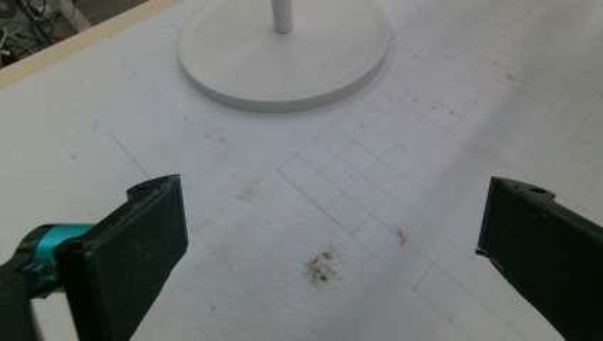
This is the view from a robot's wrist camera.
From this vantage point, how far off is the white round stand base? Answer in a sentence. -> The white round stand base sits about 299 millimetres away.
